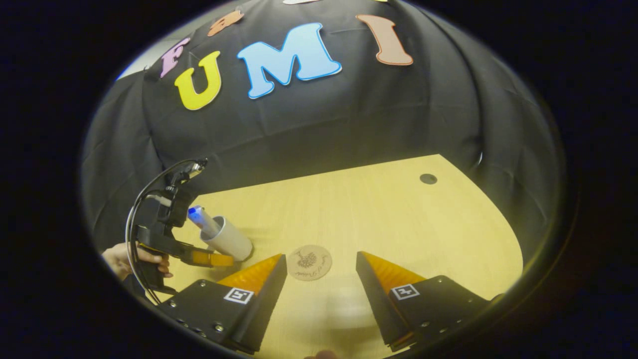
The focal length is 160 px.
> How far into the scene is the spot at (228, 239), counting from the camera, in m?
approximately 0.256 metres
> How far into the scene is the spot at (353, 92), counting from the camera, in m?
approximately 0.428 metres
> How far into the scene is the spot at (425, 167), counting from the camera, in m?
approximately 0.439 metres
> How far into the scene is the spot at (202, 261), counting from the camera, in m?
approximately 0.181 metres
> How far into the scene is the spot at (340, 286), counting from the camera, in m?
approximately 0.210 metres
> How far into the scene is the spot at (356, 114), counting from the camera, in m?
approximately 0.475 metres
